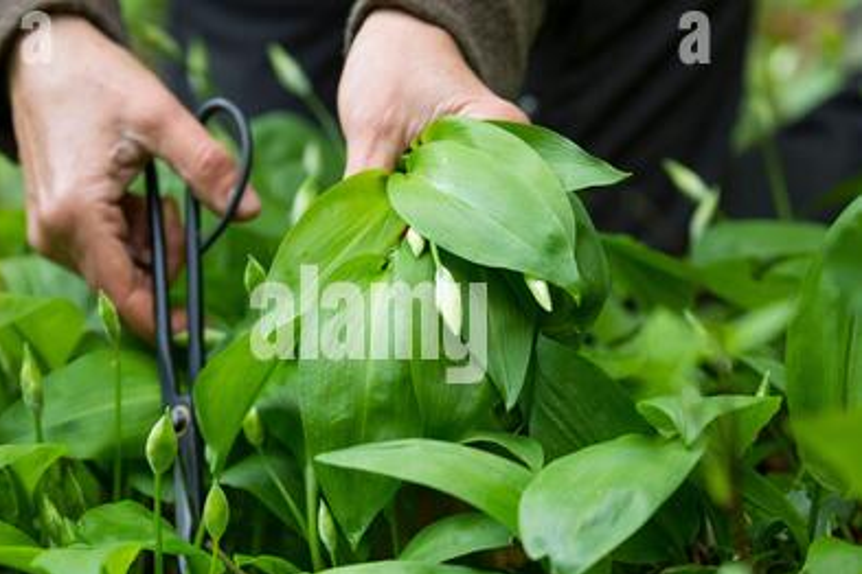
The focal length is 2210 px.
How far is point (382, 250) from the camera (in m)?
0.89
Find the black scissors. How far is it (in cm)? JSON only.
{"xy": [194, 314], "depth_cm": 97.6}
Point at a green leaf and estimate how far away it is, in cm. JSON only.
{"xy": [332, 257], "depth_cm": 89.0}
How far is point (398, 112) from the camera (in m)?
0.93
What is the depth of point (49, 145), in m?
1.04
